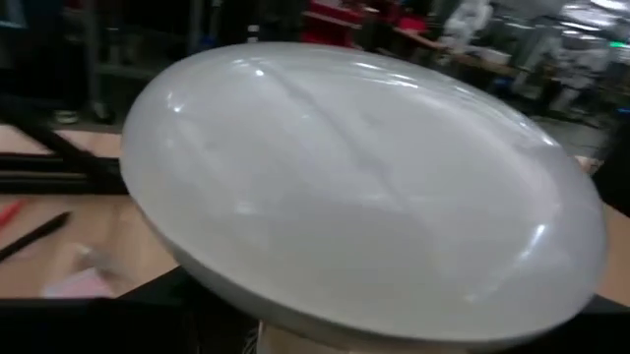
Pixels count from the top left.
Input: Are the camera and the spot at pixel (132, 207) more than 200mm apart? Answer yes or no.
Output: yes
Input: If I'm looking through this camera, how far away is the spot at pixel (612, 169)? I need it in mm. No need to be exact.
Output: 1010mm.
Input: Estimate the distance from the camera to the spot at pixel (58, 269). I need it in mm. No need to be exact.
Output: Maybe 357mm.
